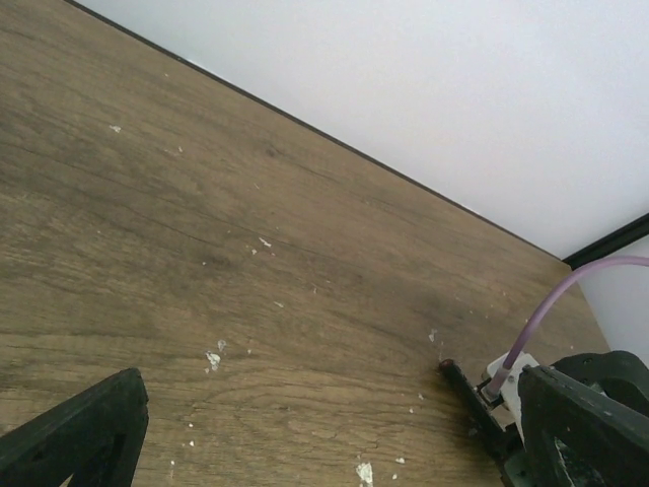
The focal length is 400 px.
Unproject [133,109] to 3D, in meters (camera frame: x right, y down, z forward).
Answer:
(-0.207, -0.146, 0.417)

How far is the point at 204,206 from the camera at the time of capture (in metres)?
0.40

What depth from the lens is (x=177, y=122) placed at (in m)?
0.44

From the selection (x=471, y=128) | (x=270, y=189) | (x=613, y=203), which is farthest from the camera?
(x=613, y=203)

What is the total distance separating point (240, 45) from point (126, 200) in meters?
0.29

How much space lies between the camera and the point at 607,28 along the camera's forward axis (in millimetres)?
520

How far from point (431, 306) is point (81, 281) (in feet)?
1.29

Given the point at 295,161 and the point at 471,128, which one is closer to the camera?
the point at 295,161

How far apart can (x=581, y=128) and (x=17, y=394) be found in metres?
0.78

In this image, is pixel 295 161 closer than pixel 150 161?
No

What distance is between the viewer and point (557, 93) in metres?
0.59

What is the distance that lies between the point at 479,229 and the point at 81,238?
0.63m

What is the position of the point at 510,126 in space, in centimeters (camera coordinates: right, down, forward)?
(29.3, -19.4, 63.5)

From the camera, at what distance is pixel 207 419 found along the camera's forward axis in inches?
11.43

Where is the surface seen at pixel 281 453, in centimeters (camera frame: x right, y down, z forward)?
(-3.7, 16.0, 30.7)

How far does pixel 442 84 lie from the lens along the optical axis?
575 mm

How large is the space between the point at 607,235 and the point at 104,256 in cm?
95.8

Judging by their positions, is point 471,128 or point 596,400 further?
point 471,128

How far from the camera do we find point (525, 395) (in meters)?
0.09

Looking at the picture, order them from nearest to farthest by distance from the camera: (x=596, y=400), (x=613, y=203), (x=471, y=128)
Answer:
(x=596, y=400), (x=471, y=128), (x=613, y=203)

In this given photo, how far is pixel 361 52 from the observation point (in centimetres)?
53.5

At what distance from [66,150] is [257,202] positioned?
0.18 metres

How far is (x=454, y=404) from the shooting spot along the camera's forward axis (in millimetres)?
442
